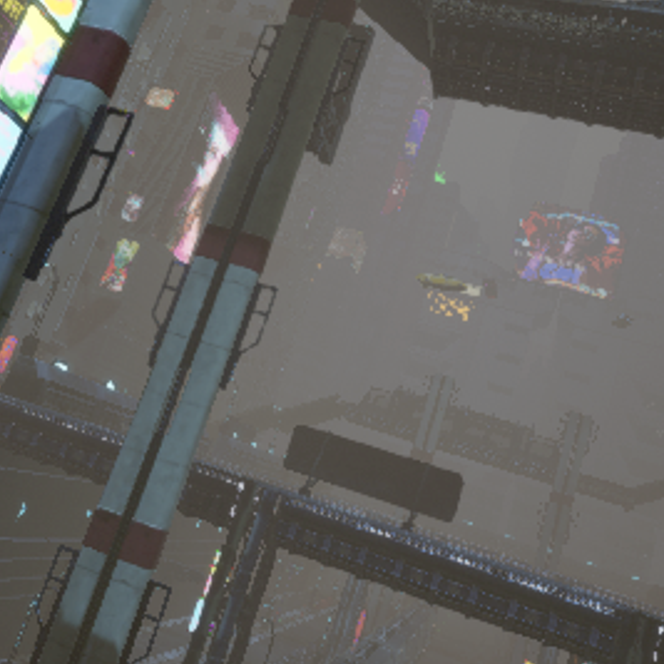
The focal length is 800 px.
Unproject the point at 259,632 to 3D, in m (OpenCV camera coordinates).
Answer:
(-5.97, 24.56, 68.63)

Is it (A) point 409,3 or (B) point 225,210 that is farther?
(A) point 409,3

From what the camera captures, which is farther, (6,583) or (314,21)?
(6,583)

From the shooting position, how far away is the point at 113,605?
22.7 m

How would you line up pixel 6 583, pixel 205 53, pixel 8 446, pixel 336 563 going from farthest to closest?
pixel 205 53
pixel 6 583
pixel 8 446
pixel 336 563

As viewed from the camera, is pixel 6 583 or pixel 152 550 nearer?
pixel 152 550

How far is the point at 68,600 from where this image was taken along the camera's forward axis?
22947 millimetres

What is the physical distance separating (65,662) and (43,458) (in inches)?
463

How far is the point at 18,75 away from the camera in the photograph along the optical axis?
43.5ft

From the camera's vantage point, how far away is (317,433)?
118 ft

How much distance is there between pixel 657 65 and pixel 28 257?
855 inches

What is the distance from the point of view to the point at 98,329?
63.7 meters

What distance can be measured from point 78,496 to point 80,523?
2.02 meters

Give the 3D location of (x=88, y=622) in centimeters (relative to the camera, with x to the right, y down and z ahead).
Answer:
(-664, 779, 2256)

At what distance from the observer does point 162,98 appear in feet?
219

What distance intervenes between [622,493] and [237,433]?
3769 centimetres

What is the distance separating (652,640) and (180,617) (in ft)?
148

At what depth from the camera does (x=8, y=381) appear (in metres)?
38.7

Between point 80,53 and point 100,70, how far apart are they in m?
0.52

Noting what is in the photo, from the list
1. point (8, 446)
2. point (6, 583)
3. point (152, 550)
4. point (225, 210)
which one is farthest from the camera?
point (6, 583)

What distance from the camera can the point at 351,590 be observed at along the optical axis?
197 feet

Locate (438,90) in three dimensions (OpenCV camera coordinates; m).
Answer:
(4.11, -9.39, 29.84)

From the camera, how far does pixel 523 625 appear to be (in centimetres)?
2787
